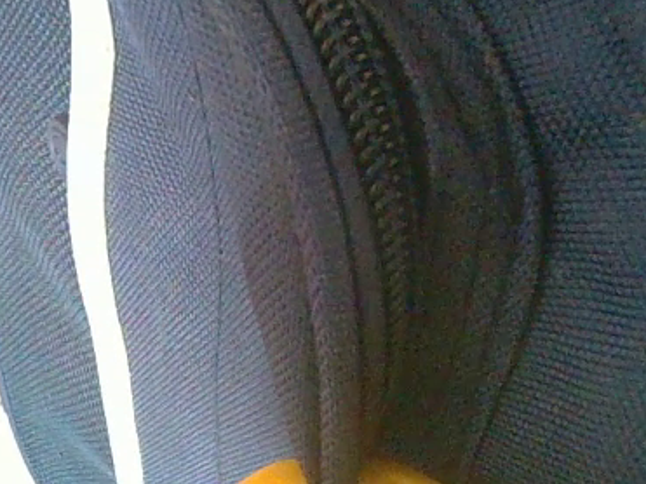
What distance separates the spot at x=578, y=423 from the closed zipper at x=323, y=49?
49 millimetres
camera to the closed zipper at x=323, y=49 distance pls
73 millimetres
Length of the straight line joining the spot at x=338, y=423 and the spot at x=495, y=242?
28 millimetres
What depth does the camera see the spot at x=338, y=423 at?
80 millimetres
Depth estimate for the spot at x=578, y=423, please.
75 millimetres
